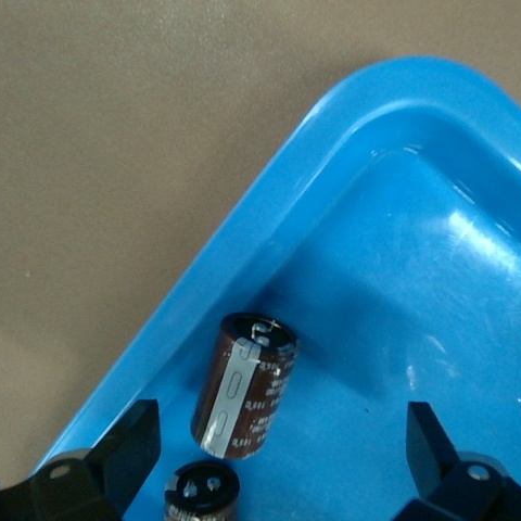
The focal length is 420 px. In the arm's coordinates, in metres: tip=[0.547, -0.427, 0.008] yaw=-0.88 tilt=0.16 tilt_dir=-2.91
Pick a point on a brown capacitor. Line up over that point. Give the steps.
Brown capacitor: at (244, 385)
Spot straight below the gripper: (286, 407)
Offset right in the picture ≈ -0.010 m
Offset up in the picture ≈ 0.026 m
Picture right, in the arm's axes = (cos(yaw), sin(yaw)) = (cos(-0.88), sin(-0.88)) = (0.637, -0.771)
Picture up, in the arm's axes = (-sin(yaw), cos(yaw)) = (0.771, 0.637)
Move = offset right × picture right + offset up × picture up = -0.010 × (0.637, -0.771) + 0.026 × (0.771, 0.637) = (0.014, 0.024) m
Goal = tip + move = (0.547, -0.427) + (0.014, 0.024) = (0.561, -0.403) m
Distance to move = √(0.014² + 0.024²) = 0.028 m
Lined up before the move (within 0.02 m)? 0.028 ≥ 0.02, so no
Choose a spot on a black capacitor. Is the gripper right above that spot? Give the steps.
Black capacitor: at (202, 495)
Spot straight below the gripper: (286, 407)
Offset right in the picture ≈ -0.033 m
Offset up in the picture ≈ -0.030 m
Picture right, in the arm's axes = (cos(yaw), sin(yaw)) = (cos(-0.88), sin(-0.88)) = (0.637, -0.771)
Picture up, in the arm's axes = (-sin(yaw), cos(yaw)) = (0.771, 0.637)
Move = offset right × picture right + offset up × picture up = -0.033 × (0.637, -0.771) + (-0.030) × (0.771, 0.637) = (-0.044, 0.006) m
Goal = tip + move = (0.547, -0.427) + (-0.044, 0.006) = (0.503, -0.421) m
Distance to move = √((-0.044)² + 0.006²) = 0.044 m
Lined up (within 0.02 m)? 0.044 ≥ 0.02, so no
